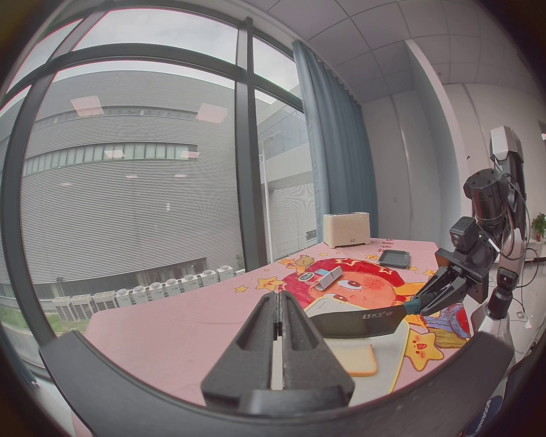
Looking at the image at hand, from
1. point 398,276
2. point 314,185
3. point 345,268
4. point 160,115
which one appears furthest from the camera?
point 314,185

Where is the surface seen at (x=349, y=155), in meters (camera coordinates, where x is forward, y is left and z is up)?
(1.594, -0.923, 0.755)

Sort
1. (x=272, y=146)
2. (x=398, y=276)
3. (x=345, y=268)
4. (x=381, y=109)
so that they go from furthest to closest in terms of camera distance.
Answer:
(x=381, y=109) → (x=272, y=146) → (x=345, y=268) → (x=398, y=276)

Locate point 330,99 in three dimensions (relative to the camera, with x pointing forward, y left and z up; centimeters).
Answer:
(114.6, -55.6, 114.0)

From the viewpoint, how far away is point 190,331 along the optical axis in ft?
0.71

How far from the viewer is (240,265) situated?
95.3 centimetres

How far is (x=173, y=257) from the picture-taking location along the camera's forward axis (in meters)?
0.69

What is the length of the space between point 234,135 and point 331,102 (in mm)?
1007

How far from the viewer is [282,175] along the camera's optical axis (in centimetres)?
114.4

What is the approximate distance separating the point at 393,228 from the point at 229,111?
119.30 inches

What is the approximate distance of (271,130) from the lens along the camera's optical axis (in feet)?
3.51

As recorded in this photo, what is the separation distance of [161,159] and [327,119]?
1.29 m

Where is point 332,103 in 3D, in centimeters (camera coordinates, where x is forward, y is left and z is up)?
(117.2, -58.0, 111.9)

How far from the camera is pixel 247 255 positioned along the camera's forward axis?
0.92 meters

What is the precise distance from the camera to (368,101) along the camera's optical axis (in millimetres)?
2160

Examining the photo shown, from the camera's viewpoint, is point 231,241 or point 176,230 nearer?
point 176,230

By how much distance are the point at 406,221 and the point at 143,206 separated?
336.2cm

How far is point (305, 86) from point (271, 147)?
752 millimetres

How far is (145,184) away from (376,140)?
3335 mm

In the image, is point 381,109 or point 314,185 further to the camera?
point 381,109

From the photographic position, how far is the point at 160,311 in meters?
0.26

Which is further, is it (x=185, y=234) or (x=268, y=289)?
(x=185, y=234)

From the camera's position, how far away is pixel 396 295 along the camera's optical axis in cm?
26.0
